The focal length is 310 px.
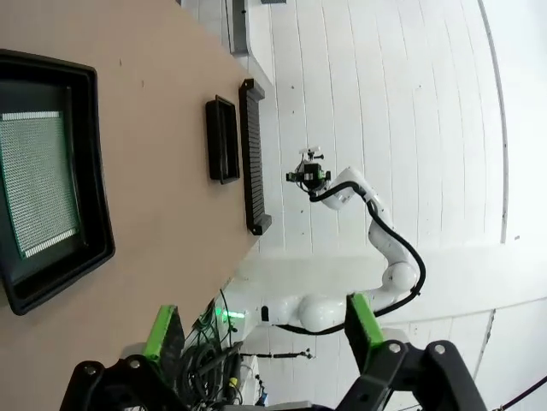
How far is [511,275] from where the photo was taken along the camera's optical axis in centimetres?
181.9

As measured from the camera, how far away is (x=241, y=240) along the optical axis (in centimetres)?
86.7

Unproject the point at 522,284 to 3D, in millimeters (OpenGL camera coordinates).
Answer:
(1956, -587, -1798)

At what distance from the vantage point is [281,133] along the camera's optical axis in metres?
2.061

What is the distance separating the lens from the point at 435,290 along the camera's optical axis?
1972mm

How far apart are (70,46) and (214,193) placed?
1.498 ft

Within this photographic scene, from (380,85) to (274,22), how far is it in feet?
2.889

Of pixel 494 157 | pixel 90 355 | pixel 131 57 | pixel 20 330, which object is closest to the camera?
pixel 20 330

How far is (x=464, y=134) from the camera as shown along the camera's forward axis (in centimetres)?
182.7

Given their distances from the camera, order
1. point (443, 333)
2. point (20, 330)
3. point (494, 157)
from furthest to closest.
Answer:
point (443, 333)
point (494, 157)
point (20, 330)

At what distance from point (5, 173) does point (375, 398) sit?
27.0cm

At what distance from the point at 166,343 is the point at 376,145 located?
6.710ft

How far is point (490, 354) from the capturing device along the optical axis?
1937mm

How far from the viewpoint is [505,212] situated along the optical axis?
5.940 ft

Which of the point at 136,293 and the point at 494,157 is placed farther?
the point at 494,157

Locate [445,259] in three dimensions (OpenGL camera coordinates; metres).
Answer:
(1.230, -0.351, -1.942)

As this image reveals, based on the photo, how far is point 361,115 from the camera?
6.390 ft

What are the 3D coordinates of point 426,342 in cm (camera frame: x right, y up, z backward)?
(119.4, -102.9, -204.7)

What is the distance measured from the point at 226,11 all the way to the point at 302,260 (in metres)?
1.906

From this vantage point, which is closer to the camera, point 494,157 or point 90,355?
point 90,355

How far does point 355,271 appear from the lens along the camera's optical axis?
6.802 feet

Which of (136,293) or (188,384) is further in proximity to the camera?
(188,384)

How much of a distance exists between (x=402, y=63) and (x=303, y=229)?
136.4cm
